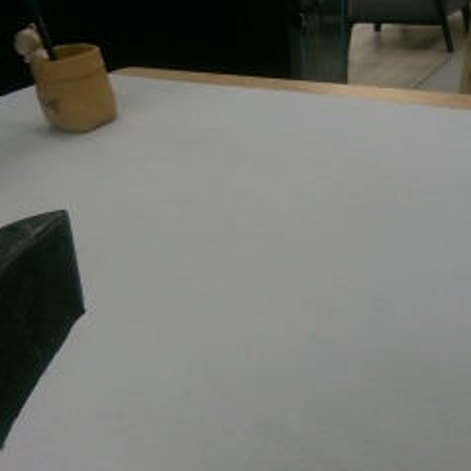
Where would you grab the cup, its right or left side, to pull it in toward the middle of the image?

Right.

Once the photo is flipped top to bottom, which side of the frame holds the cup, right or left?

Left.

